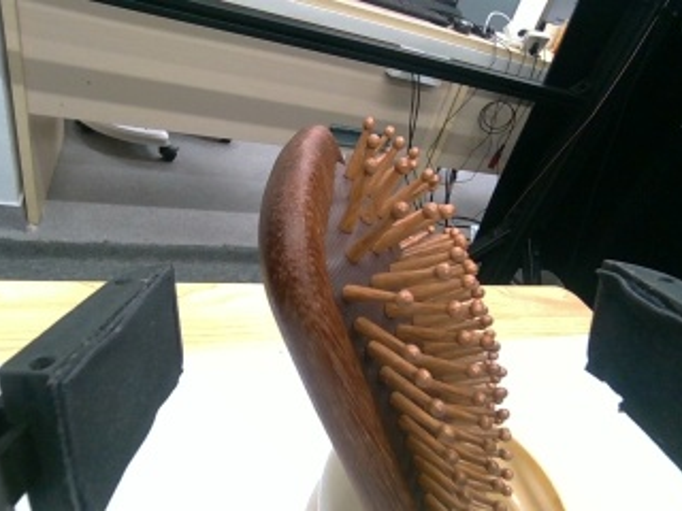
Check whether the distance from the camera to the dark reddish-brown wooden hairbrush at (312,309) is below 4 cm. nope
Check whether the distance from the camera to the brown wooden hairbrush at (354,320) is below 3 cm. nope
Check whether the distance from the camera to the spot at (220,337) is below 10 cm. nope
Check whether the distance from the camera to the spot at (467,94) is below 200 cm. yep
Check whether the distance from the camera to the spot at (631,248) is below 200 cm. yep
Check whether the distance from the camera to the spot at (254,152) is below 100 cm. nope
